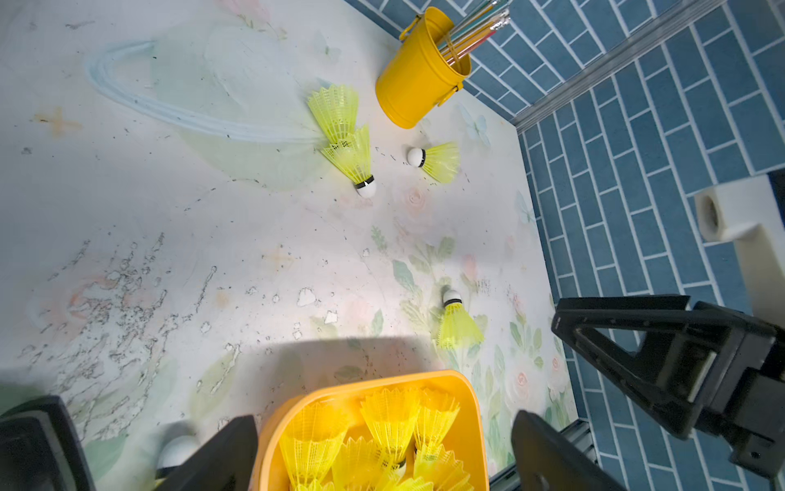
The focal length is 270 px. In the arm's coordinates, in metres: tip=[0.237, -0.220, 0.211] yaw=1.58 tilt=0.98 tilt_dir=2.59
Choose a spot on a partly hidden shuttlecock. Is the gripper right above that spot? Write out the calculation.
Partly hidden shuttlecock: at (347, 154)
Going straight down, the gripper lands at: (244, 382)
Error right in the picture ≈ 0.073 m
Error up in the picture ≈ 0.237 m
Picture right, in the arm's axes = (cos(yaw), sin(yaw)) = (cos(1.58), sin(1.58)) = (-0.009, 1.000)
Picture up, in the arm's axes = (-sin(yaw), cos(yaw)) = (-1.000, -0.009)
Move = error right × picture right + error up × picture up = 0.073 × (-0.009, 1.000) + 0.237 × (-1.000, -0.009) = (-0.238, 0.071) m
New position = tip + move = (0.237, -0.220) + (-0.238, 0.071) = (-0.001, -0.149) m
Distance to move = √((-0.238)² + 0.071²) = 0.248 m
Lined up (within 0.02 m)? 0.248 ≥ 0.02, so no
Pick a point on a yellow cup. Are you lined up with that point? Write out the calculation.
Yellow cup: at (418, 82)
Going straight down, the gripper lands at: (244, 382)
Error right in the picture ≈ 0.161 m
Error up in the picture ≈ 0.371 m
Picture right, in the arm's axes = (cos(yaw), sin(yaw)) = (cos(1.58), sin(1.58)) = (-0.009, 1.000)
Picture up, in the arm's axes = (-sin(yaw), cos(yaw)) = (-1.000, -0.009)
Move = error right × picture right + error up × picture up = 0.161 × (-0.009, 1.000) + 0.371 × (-1.000, -0.009) = (-0.372, 0.158) m
New position = tip + move = (0.237, -0.220) + (-0.372, 0.158) = (-0.135, -0.062) m
Distance to move = √((-0.372)² + 0.158²) = 0.404 m
Lined up (within 0.02 m)? 0.404 ≥ 0.02, so no
